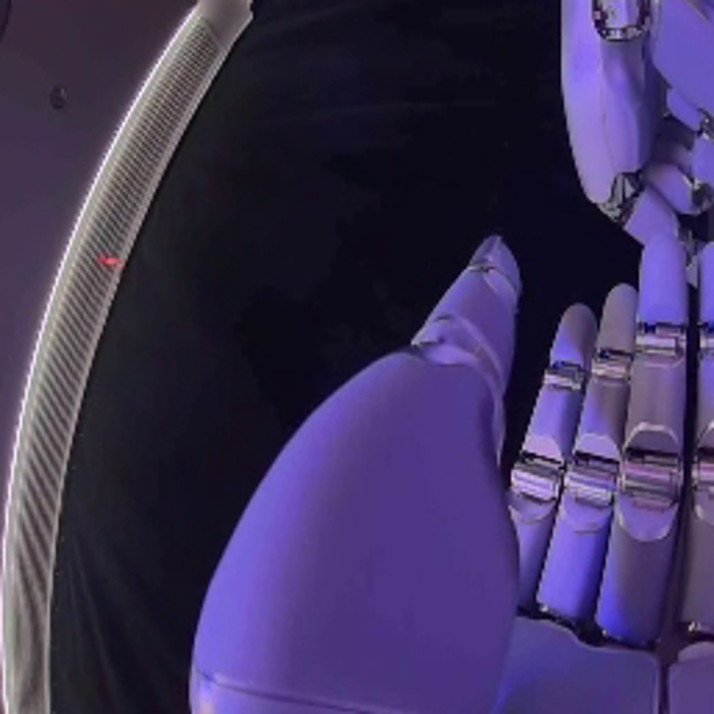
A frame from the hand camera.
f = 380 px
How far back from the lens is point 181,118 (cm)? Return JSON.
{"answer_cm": 99.9}
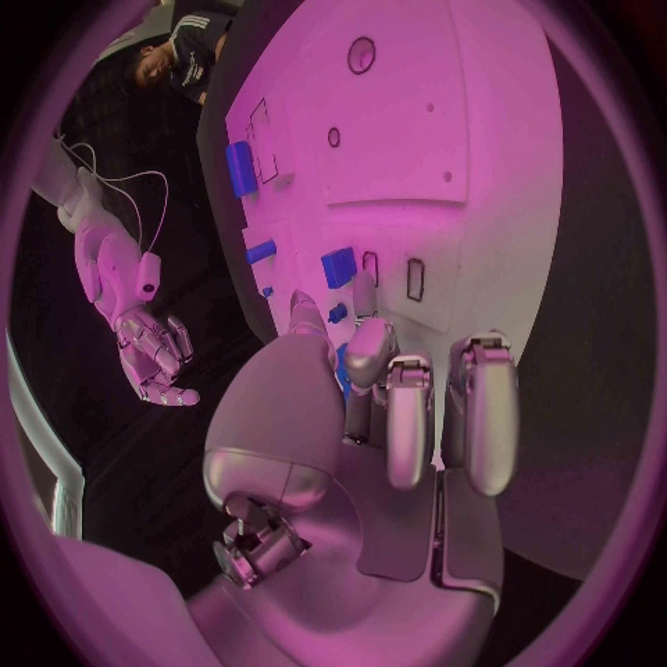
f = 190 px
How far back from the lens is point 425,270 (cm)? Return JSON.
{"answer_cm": 11.1}
